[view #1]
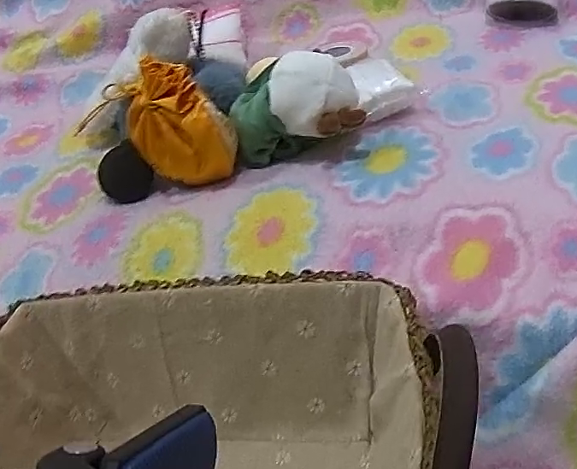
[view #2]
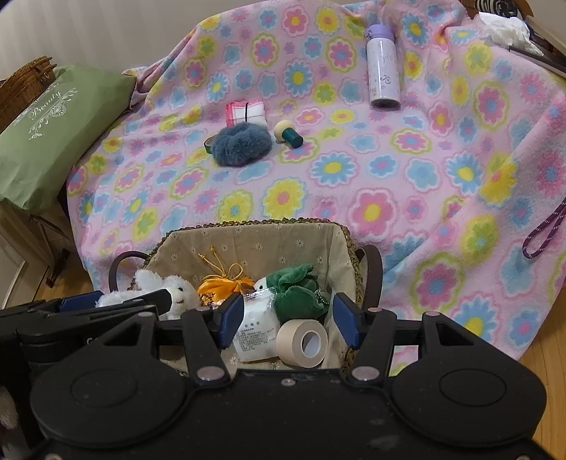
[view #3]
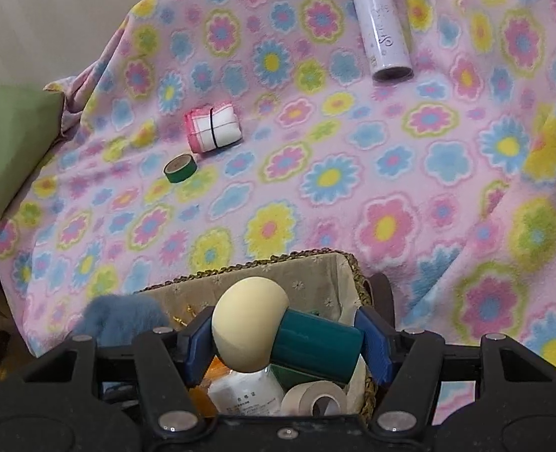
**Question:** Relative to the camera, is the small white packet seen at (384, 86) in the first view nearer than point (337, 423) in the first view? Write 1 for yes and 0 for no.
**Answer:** 0

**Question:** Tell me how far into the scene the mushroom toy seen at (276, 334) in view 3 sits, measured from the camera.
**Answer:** The camera is 117 millimetres from the mushroom toy seen at (276, 334) in view 3.

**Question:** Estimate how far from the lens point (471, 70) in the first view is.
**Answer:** About 457 millimetres.

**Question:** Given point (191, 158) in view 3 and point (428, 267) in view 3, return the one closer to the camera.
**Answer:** Should be point (428, 267) in view 3.

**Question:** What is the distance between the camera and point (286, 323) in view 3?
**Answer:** Close to 118 millimetres.

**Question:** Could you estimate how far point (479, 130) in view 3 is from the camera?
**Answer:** I'd say 341 millimetres.

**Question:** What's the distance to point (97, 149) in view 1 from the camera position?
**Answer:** It's 484 millimetres away.

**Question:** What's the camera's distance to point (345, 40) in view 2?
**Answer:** Looks like 433 millimetres.

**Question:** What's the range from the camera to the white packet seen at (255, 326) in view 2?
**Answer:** 242 millimetres or so.

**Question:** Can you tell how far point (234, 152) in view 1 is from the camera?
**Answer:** 387 millimetres or so.

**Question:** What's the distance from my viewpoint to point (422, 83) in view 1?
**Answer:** Its depth is about 454 millimetres.

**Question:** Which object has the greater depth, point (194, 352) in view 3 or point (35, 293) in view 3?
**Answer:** Point (35, 293) in view 3 sits farther back.

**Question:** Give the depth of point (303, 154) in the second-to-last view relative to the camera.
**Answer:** The camera is 394 millimetres from point (303, 154) in the second-to-last view.

